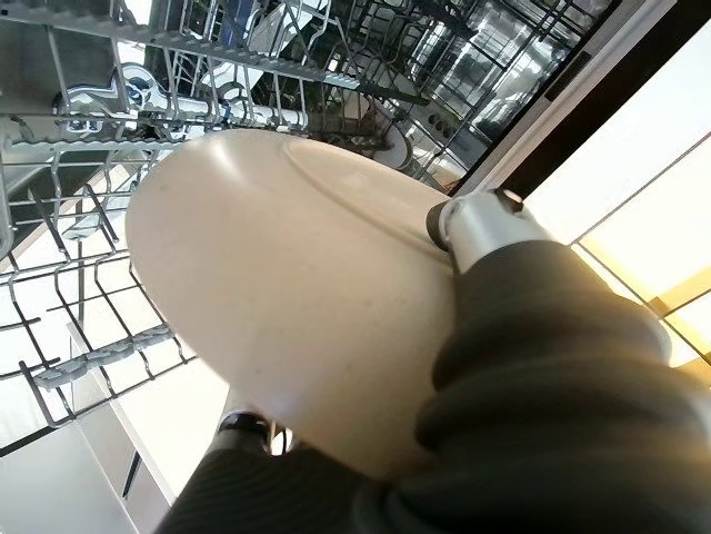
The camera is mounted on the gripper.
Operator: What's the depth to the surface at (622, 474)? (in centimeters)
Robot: 4.1 cm
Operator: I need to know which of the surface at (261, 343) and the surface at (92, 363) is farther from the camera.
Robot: the surface at (92, 363)
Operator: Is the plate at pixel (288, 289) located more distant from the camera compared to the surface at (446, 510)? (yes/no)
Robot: yes
